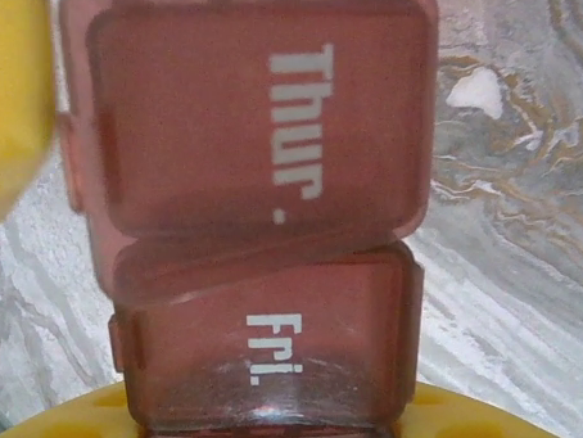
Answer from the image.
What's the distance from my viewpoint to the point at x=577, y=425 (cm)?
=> Maybe 17.7 cm.
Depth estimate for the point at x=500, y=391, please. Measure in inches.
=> Close to 7.4 in.
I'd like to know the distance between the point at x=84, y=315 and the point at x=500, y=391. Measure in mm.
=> I'd say 235 mm.
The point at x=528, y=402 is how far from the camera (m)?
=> It's 0.184 m away.
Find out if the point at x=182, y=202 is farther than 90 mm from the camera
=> no
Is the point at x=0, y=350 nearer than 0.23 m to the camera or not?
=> no
